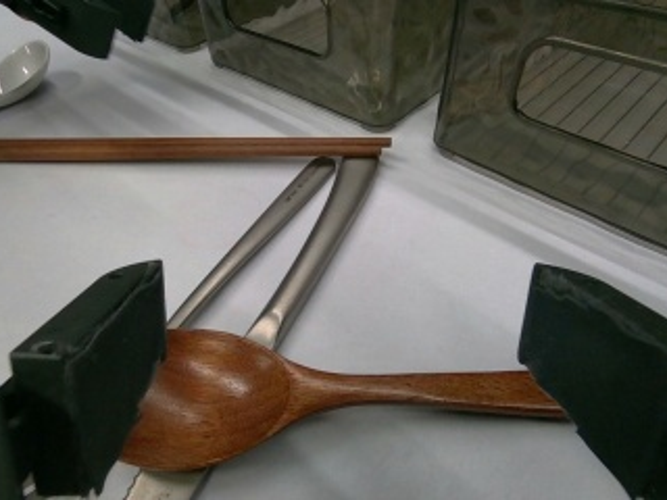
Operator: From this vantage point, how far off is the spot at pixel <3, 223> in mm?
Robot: 203
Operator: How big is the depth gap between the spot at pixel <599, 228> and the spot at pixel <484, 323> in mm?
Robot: 29
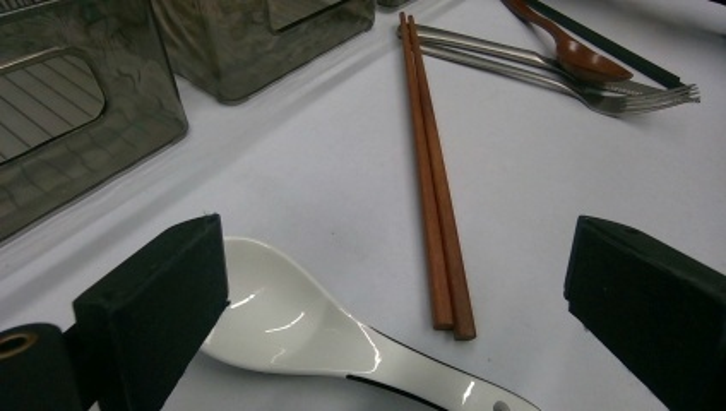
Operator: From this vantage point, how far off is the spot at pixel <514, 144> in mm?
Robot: 222
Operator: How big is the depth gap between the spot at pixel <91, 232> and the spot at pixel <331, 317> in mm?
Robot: 22
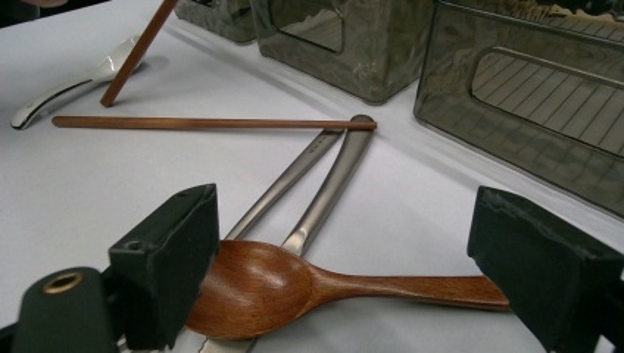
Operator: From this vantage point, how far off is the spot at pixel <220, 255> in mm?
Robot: 138
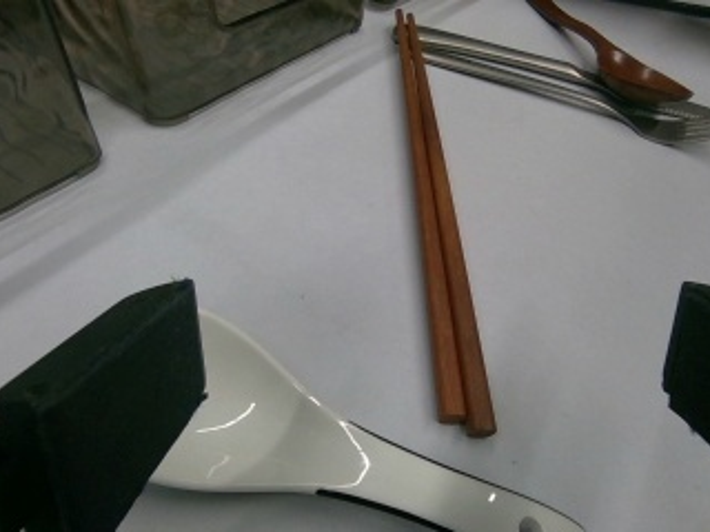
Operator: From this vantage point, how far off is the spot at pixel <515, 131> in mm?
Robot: 236
